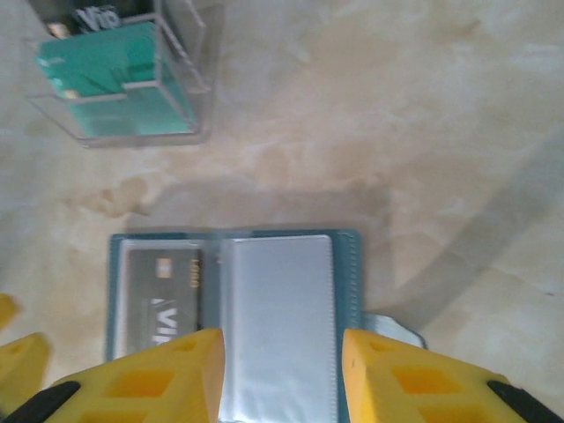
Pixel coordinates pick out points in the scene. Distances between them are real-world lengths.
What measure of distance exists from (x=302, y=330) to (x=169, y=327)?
0.076 m

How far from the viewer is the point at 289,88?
0.198 metres

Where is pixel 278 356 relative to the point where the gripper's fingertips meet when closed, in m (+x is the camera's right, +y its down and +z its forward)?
(-0.003, 0.035, 0.080)

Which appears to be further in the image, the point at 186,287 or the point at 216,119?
the point at 216,119

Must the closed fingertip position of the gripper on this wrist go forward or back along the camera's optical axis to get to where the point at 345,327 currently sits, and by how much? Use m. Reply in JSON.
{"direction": "forward", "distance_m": 0.071}

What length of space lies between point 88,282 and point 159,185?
8.4cm

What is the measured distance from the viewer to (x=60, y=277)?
244 mm

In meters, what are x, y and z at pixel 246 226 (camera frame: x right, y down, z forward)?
(-0.020, 0.006, 0.197)

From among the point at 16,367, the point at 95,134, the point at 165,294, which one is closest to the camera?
the point at 16,367

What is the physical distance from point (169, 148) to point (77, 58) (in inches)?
2.72

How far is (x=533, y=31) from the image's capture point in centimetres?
15.7

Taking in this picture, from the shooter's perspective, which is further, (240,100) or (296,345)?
(240,100)

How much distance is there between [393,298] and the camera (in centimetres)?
16.5

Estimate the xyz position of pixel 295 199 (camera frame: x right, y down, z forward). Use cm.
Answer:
(0.7, -0.8, 18.8)

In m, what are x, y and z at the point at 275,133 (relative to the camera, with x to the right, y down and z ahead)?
(-0.004, -0.046, 0.197)

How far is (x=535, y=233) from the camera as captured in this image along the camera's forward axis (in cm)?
14.8

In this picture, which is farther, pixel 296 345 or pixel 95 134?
pixel 95 134

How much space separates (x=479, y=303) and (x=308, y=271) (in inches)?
3.07

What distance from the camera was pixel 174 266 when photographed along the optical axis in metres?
0.196

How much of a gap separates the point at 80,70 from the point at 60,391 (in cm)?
19.5

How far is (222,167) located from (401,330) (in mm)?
131

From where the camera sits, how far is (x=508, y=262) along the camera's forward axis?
15.0cm

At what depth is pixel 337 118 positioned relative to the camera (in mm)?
186

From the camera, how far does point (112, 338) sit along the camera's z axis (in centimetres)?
21.2

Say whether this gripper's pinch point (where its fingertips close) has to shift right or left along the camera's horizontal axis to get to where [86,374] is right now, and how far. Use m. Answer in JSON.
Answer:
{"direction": "left", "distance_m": 0.039}

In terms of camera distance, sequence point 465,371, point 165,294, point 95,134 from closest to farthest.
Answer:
point 465,371 < point 165,294 < point 95,134

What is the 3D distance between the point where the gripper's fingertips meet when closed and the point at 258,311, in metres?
0.088
